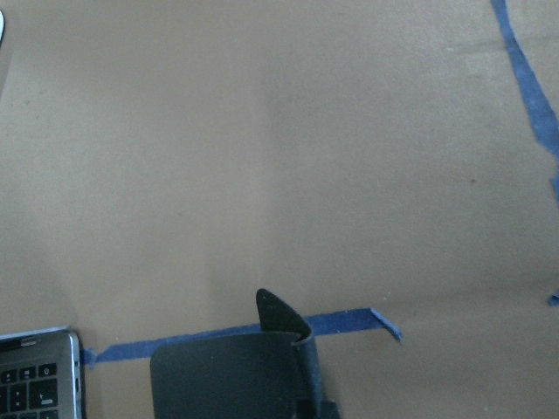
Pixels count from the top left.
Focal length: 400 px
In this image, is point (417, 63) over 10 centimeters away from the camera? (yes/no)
yes
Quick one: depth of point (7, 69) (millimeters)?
353 millimeters
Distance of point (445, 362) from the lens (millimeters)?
175 millimeters
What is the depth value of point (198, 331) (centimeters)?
22.8 centimeters
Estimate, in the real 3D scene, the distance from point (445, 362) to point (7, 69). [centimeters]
40.6 centimeters
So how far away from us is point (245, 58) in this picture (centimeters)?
24.9 centimeters
